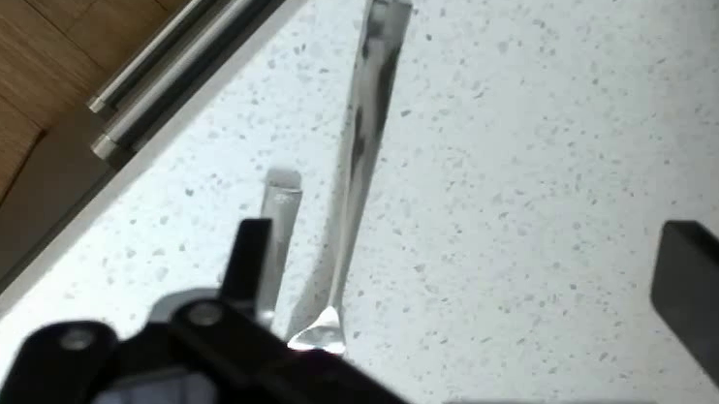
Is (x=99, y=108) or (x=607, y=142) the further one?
(x=99, y=108)

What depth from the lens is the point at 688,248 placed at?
14.9 centimetres

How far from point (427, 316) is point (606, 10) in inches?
5.93

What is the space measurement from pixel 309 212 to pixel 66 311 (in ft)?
0.336

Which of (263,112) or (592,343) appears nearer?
(263,112)

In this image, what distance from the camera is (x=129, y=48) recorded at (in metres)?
1.112

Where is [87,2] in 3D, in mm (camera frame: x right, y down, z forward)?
(-423, -311, 1075)

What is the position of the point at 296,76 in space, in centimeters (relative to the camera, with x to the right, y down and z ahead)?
(-2.4, -4.8, 26.8)

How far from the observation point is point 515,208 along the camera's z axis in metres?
0.315

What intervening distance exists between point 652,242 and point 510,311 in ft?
0.249

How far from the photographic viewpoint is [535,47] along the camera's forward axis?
0.292 m

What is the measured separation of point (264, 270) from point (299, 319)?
0.570 ft

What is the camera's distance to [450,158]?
29.8 cm

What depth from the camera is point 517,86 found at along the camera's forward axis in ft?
0.969

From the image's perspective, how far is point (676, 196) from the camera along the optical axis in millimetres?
336

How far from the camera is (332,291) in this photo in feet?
0.959

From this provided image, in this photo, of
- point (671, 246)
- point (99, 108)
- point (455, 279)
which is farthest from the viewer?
point (99, 108)

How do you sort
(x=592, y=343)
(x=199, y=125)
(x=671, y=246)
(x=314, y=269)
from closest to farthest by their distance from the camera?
(x=671, y=246), (x=199, y=125), (x=314, y=269), (x=592, y=343)

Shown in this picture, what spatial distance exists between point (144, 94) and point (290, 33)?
101 millimetres

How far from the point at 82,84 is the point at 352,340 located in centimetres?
94.3

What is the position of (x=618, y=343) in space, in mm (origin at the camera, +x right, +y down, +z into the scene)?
(126, 69, 357)

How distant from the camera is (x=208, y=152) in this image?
0.269 m

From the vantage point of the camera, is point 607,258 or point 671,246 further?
point 607,258
